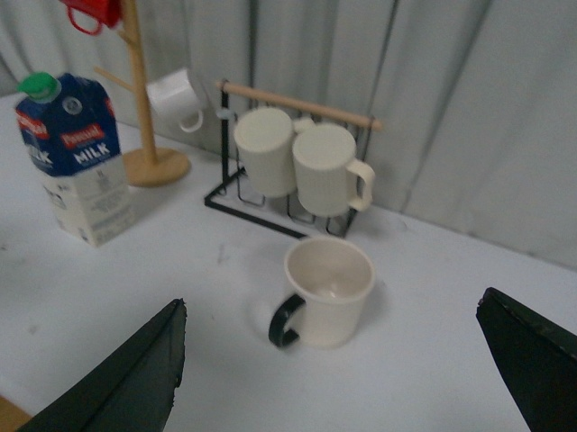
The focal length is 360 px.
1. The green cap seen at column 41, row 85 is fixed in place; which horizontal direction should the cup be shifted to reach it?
Left
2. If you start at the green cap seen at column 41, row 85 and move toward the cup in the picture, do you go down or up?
Down
